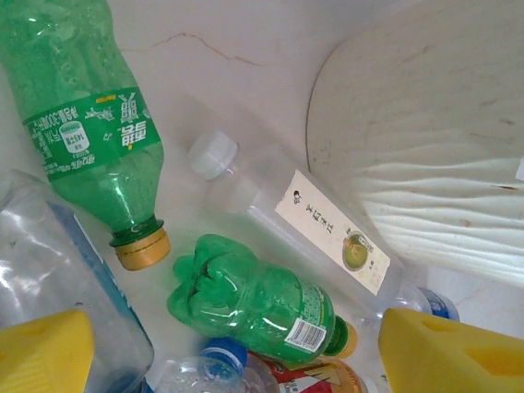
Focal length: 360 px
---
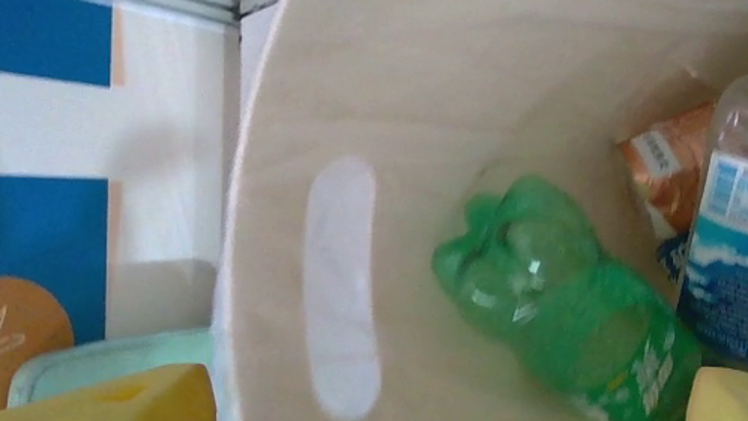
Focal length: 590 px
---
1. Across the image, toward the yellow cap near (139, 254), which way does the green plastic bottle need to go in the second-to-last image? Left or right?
right
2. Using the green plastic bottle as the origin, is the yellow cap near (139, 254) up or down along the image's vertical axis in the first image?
down
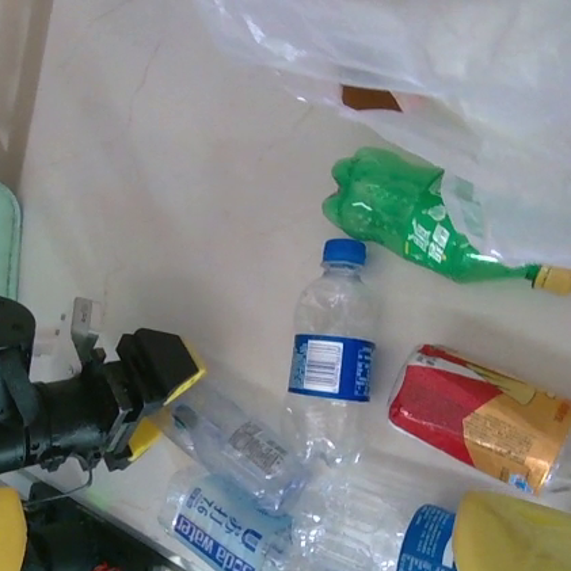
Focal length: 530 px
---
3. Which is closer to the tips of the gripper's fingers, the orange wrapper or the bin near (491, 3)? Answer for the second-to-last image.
bin
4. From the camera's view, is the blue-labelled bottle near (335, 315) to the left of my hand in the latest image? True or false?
False
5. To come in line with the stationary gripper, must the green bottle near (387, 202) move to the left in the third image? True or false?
True
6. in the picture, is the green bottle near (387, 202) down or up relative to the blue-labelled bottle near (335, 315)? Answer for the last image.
up
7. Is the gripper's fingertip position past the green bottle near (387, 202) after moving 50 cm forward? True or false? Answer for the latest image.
True
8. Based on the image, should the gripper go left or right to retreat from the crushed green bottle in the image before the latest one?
left
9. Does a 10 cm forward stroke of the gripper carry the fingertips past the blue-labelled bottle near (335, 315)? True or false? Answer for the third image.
False
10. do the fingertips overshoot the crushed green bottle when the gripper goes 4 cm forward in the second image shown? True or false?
False
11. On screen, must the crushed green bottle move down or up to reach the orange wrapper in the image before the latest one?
up
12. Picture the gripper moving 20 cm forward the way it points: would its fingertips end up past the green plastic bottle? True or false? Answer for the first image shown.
True
